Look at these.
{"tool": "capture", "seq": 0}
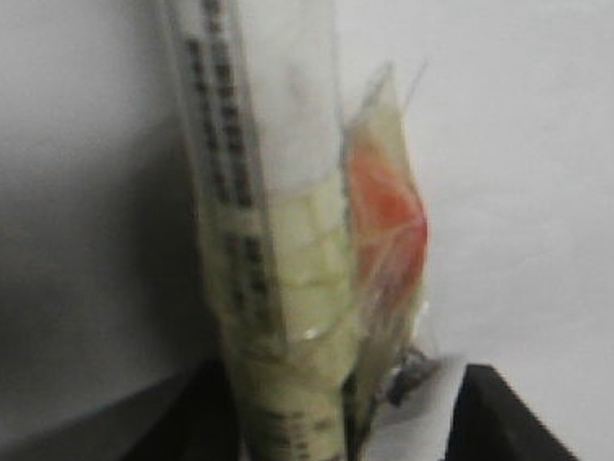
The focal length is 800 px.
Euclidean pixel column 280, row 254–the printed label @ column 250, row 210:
6 millimeters
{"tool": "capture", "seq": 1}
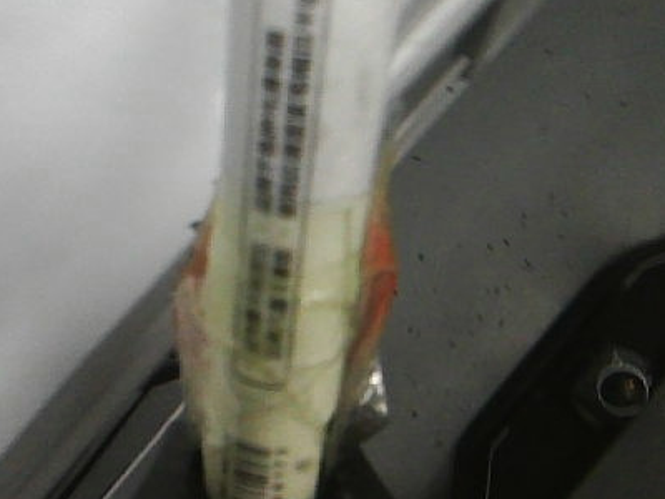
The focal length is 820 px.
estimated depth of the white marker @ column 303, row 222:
72 millimeters
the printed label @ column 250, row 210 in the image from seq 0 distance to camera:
76 millimeters
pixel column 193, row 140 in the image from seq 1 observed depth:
201 millimeters
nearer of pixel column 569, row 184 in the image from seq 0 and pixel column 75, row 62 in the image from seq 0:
Pixel column 75, row 62 in the image from seq 0
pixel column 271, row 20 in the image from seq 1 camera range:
64 millimeters
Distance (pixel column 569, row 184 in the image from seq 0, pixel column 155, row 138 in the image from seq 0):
60 millimeters
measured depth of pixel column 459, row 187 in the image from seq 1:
1065 millimeters
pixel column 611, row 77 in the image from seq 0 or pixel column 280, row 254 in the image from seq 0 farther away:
Pixel column 611, row 77 in the image from seq 0
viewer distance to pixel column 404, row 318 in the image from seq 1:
1048 millimeters
